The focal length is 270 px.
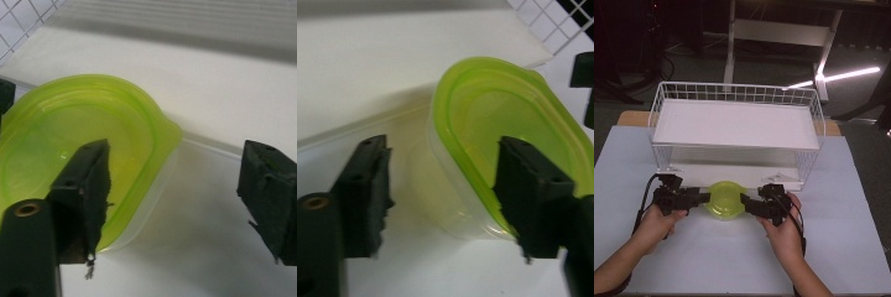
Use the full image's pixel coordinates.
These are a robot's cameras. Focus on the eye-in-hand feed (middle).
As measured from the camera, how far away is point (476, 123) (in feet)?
0.450

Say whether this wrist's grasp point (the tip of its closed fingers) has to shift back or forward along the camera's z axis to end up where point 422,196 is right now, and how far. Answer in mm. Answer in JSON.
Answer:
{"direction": "forward", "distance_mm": 50}

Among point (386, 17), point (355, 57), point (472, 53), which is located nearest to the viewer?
point (355, 57)

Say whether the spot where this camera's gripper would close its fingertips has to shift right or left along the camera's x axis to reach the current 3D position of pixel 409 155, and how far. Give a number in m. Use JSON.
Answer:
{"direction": "left", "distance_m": 0.022}

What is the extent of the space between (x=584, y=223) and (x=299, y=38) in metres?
0.170

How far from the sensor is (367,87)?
164mm

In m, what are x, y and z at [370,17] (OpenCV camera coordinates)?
(-0.056, -0.097, 0.195)

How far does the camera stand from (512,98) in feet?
0.535

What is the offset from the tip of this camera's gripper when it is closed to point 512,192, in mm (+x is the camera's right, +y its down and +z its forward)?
(24, 7, -24)

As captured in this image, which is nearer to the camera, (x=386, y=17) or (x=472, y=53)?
(x=386, y=17)

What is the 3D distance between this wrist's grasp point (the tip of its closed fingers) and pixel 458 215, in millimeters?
62

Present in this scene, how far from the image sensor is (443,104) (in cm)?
11.8

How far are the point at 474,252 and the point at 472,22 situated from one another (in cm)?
21.4

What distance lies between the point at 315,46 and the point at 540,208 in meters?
0.154

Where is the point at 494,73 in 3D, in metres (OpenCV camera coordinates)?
(0.027, -0.042, 0.156)

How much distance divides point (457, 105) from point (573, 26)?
1.354ft

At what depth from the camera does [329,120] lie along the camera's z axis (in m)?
0.140

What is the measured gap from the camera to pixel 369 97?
161 mm

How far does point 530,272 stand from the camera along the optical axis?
7.06 inches

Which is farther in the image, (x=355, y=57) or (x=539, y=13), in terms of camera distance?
(x=539, y=13)

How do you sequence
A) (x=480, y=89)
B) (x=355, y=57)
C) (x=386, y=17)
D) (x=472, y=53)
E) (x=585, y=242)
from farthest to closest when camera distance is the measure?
(x=472, y=53)
(x=386, y=17)
(x=355, y=57)
(x=480, y=89)
(x=585, y=242)

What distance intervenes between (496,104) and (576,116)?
0.646 ft

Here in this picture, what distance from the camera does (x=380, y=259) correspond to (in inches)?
5.26

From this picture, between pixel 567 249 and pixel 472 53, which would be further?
pixel 472 53

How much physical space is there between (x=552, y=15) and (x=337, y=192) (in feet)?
1.536

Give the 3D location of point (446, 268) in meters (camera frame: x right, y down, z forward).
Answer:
(0.000, 0.067, 0.150)

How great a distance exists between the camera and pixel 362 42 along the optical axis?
0.178 metres
